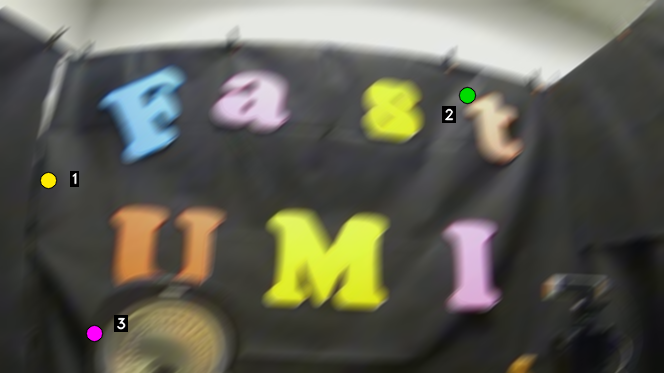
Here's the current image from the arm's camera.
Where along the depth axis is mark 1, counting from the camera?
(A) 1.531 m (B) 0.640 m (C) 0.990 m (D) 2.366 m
(C) 0.990 m
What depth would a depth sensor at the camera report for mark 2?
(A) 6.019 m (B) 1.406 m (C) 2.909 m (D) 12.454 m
(B) 1.406 m
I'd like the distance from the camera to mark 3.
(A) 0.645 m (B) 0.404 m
(B) 0.404 m
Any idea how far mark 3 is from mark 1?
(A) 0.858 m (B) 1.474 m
(A) 0.858 m
